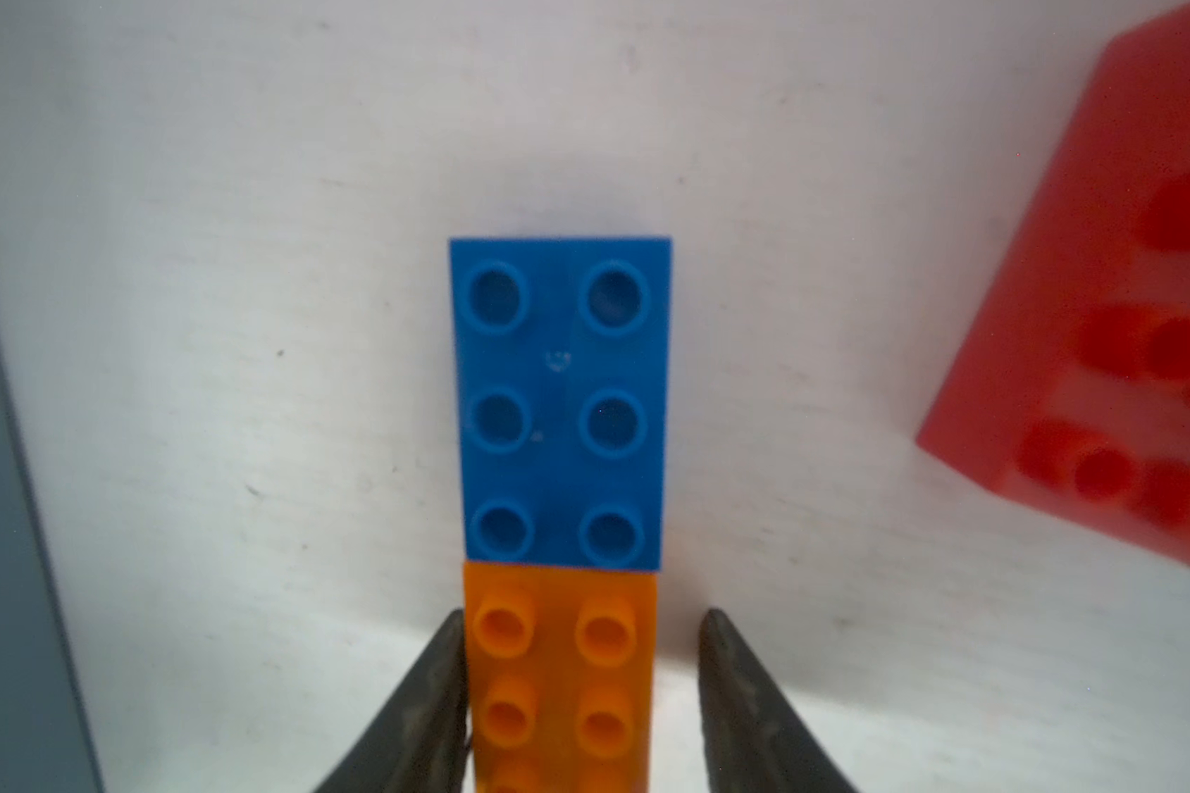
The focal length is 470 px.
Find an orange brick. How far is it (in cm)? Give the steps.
Position in the image: (559, 671)
Endpoints: (468, 677), (652, 677)
Span in the image = 652 - 468 = 184 px
Actual span: about 3.0 cm
Depth = focal length * actual span / span in the image = 470 * 3.0 / 184 = 7.7 cm
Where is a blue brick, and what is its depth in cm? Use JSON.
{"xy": [559, 401], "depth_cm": 6.7}
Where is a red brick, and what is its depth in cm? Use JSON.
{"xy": [1125, 299], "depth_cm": 6.1}
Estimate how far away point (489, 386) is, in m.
0.067
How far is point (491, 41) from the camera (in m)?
0.077
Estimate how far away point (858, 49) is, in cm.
7.2
